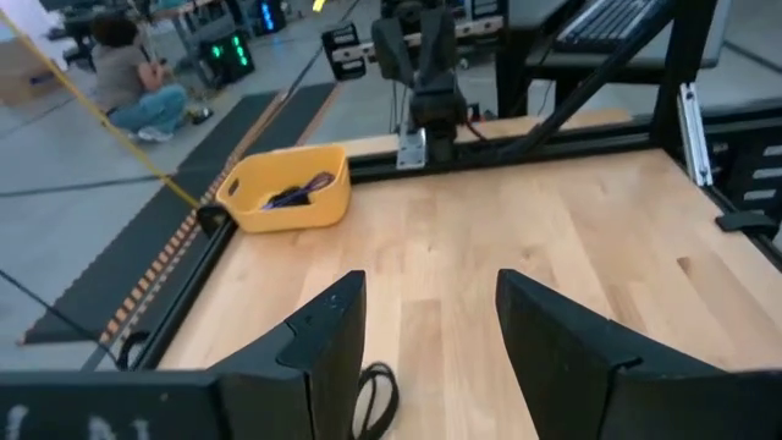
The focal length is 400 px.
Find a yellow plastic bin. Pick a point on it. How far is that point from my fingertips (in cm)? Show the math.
Where the fingertips would meet: at (430, 293), depth ≈ 11.0 cm
Yellow plastic bin: at (270, 171), depth ≈ 71.5 cm
Ahead = object depth - fingertip depth = 71.5 - 11.0 = 60.5 cm
Right of the fingertips ≈ -23.3 cm
Down from the fingertips ≈ -11.3 cm
Straight-line distance = sqrt(ahead^2 + right^2 + down^2) = sqrt(60.5^2 + (-23.3)^2 + (-11.3)^2) = 65.8 cm
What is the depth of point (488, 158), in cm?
68.3
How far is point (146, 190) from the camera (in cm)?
277.7
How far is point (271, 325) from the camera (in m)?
0.502
